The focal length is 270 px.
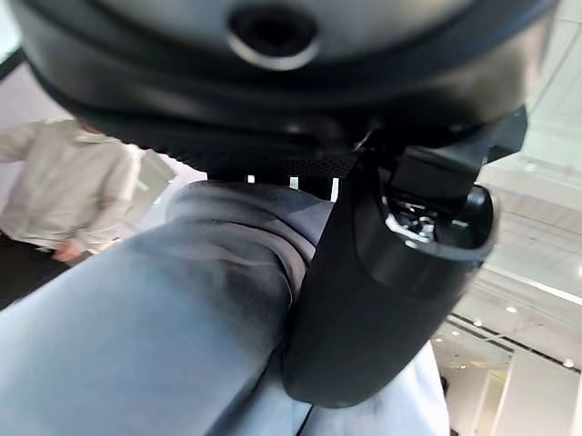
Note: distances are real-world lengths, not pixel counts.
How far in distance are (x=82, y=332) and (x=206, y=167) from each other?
60 mm

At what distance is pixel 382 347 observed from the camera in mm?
75

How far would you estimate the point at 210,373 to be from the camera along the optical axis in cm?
8.4

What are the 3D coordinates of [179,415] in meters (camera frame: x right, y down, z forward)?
(-0.035, 0.053, 0.078)

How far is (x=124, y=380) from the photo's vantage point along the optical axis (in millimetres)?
75

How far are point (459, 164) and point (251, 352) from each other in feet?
0.267

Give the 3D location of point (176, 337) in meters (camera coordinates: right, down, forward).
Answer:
(-0.039, 0.033, 0.084)

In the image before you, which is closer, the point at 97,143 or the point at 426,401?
the point at 426,401

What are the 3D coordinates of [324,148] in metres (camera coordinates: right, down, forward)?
(0.005, -0.020, 0.070)

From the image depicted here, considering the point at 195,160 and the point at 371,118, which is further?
the point at 195,160

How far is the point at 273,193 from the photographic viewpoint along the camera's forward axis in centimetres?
10.6

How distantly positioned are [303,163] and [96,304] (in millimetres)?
75

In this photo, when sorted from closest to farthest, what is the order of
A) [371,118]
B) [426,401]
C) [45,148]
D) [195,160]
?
1. [371,118]
2. [195,160]
3. [426,401]
4. [45,148]

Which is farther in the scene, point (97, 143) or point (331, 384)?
point (97, 143)

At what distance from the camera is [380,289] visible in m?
0.062

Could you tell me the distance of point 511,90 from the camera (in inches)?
2.11

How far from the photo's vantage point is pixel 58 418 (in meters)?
0.069

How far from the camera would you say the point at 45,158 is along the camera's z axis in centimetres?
118.6

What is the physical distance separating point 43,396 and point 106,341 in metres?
0.018

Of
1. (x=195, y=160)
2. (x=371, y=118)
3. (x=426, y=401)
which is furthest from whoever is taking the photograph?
(x=426, y=401)

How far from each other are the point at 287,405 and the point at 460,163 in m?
0.095

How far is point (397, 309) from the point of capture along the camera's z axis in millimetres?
64

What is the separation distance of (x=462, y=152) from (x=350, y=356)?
0.061 metres
